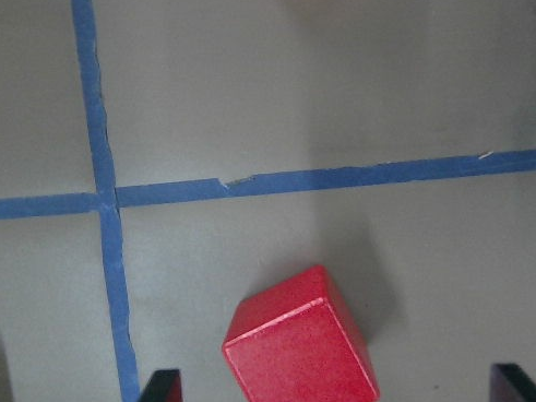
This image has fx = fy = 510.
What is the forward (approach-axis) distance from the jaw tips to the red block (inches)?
1.7 inches.
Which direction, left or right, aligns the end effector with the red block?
Left.
